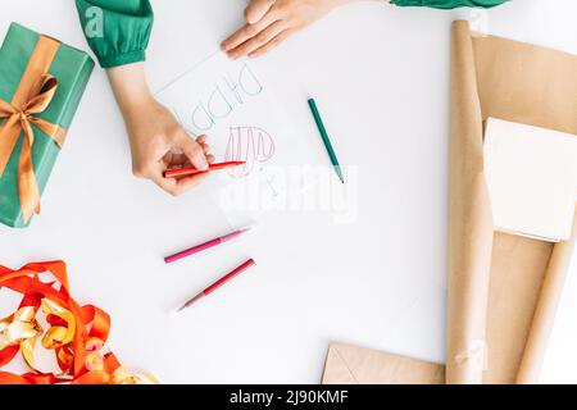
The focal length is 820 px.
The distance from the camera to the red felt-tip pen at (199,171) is 124 cm.
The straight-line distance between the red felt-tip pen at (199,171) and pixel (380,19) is 37 cm.
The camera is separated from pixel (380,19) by 128 cm.
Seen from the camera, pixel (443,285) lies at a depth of 128 cm.
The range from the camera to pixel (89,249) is 126 cm.
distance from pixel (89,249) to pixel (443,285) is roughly 55 cm
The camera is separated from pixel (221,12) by 127 cm.
